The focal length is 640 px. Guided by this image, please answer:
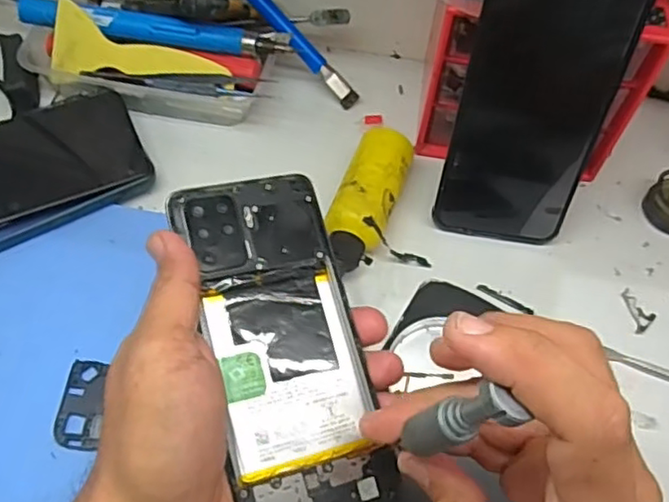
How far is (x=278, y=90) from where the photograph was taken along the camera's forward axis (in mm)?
464

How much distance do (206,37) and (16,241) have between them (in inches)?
7.09

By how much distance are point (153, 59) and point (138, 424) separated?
0.285m

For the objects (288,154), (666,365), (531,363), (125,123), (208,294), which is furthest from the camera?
(288,154)

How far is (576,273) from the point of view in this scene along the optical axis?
397mm

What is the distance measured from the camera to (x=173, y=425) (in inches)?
8.72

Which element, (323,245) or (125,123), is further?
(125,123)

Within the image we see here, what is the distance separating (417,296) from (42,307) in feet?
0.704

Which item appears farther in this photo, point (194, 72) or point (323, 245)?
point (194, 72)

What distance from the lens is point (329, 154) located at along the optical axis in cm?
45.7

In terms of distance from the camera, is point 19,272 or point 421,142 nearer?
point 19,272

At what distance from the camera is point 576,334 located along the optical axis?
0.226 m

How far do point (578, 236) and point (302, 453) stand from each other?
0.241 m

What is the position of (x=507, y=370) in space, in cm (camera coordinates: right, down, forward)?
(4.8, 3.3, 18.0)

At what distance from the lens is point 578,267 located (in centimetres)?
40.0

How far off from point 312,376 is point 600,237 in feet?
0.760

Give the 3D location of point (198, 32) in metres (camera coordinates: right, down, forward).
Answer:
(-0.092, -0.148, 0.428)

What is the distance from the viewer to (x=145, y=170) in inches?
15.78

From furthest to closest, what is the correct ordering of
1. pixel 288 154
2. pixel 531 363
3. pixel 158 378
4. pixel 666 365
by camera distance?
pixel 288 154, pixel 666 365, pixel 158 378, pixel 531 363

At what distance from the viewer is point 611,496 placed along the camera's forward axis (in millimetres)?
178

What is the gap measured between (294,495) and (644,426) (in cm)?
20.0

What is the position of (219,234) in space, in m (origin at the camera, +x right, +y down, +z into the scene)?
(-0.053, -0.008, 0.294)

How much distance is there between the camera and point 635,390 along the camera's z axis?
14.02 inches
